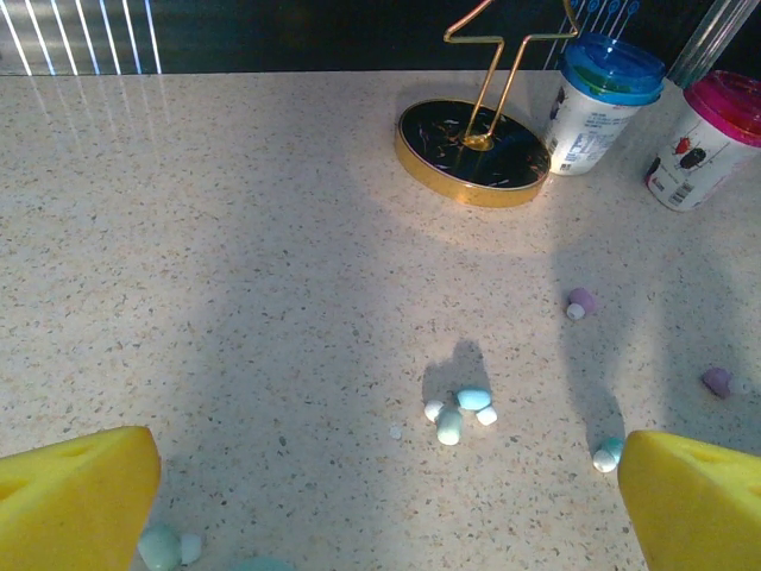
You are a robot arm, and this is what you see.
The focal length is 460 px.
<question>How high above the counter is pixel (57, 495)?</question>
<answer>about 17.6 cm</answer>
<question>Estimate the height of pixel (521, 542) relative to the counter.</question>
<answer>about 0.0 cm</answer>
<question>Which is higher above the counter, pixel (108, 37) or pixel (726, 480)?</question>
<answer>pixel (726, 480)</answer>
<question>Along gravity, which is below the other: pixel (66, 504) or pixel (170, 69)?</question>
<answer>pixel (170, 69)</answer>
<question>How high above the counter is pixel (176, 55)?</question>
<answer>about 1.8 cm</answer>
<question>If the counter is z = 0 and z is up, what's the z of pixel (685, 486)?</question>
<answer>about 18.6 cm</answer>
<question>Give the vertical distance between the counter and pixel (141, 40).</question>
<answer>about 3.2 cm</answer>
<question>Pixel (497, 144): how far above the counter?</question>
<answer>about 2.1 cm</answer>
